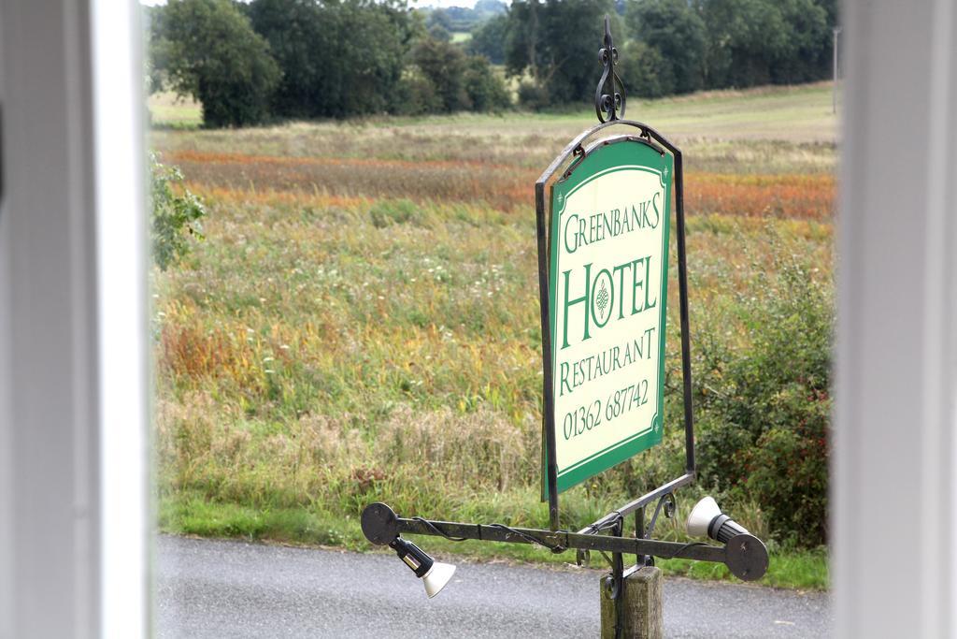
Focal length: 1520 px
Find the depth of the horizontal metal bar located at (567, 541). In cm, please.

463.4 cm

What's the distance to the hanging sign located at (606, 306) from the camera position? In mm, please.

4644 mm

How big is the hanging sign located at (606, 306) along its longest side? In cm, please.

103.5 cm

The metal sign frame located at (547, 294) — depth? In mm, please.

4385 mm

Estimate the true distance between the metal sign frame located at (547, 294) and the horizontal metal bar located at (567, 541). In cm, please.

78.8 cm

